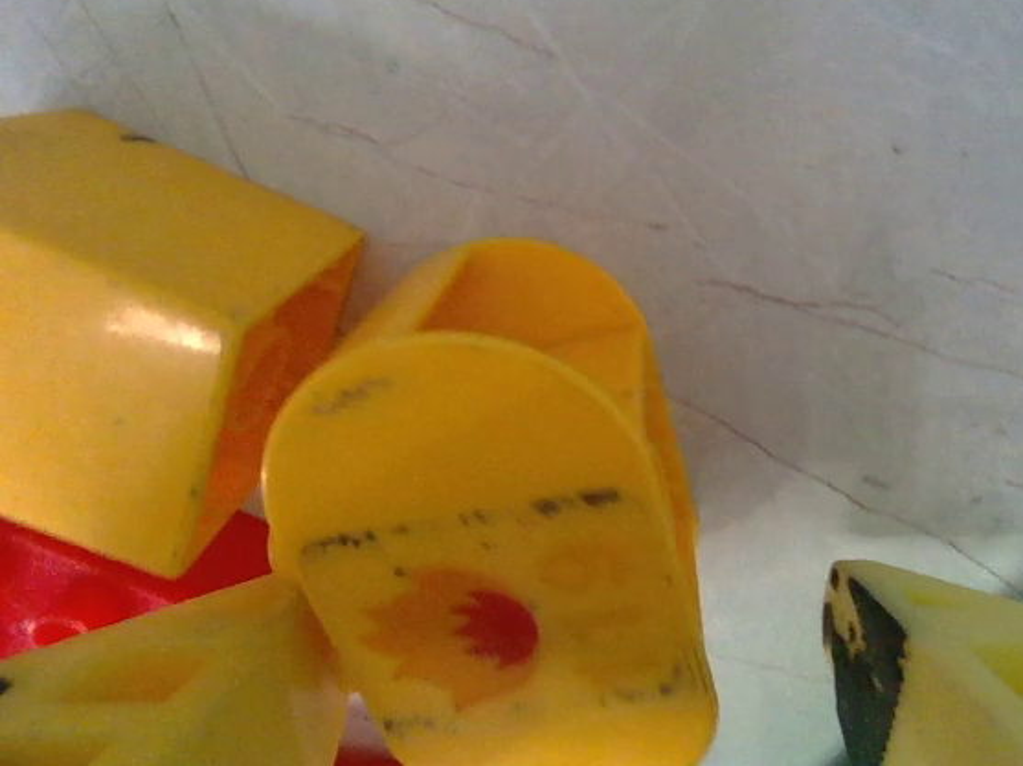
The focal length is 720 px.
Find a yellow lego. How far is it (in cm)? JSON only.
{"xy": [173, 292], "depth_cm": 6.7}
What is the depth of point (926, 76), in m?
0.08
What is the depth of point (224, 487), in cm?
7.8
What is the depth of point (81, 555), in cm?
8.9
